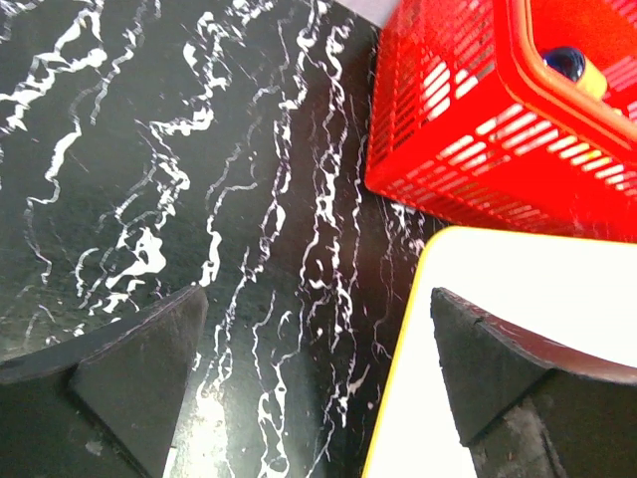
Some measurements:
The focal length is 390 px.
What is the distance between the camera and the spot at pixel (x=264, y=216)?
39 centimetres
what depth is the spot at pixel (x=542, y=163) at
33 centimetres
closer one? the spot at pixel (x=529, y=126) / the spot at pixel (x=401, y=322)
The spot at pixel (x=529, y=126)
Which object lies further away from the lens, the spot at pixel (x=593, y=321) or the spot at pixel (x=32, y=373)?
The spot at pixel (x=593, y=321)
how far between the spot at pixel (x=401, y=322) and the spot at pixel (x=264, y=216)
19 centimetres
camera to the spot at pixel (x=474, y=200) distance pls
43 centimetres
